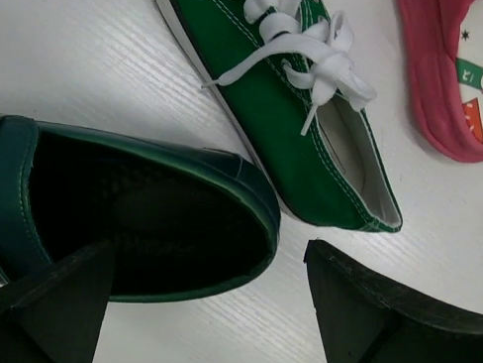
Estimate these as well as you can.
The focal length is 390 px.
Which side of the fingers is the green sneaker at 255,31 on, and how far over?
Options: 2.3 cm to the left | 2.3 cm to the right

2.3 cm to the right

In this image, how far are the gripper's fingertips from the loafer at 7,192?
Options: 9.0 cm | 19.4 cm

9.0 cm

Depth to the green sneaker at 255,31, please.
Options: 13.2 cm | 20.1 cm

20.1 cm

